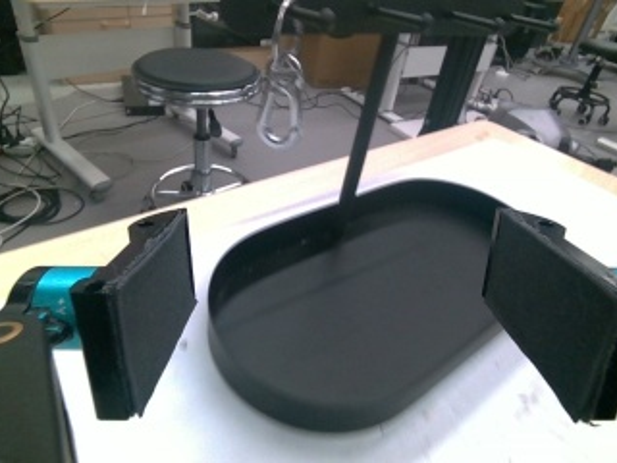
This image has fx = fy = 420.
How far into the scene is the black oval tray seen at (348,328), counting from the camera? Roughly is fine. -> Approximately 288 mm.
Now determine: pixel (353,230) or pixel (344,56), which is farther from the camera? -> Pixel (344,56).
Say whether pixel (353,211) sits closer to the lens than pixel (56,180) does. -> Yes.
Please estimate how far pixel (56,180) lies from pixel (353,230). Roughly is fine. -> Approximately 1427 mm.
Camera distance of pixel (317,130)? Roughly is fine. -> Approximately 2126 mm.
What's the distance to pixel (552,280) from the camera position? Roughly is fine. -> Approximately 84 mm.
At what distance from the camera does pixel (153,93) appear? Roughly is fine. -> Approximately 956 mm.
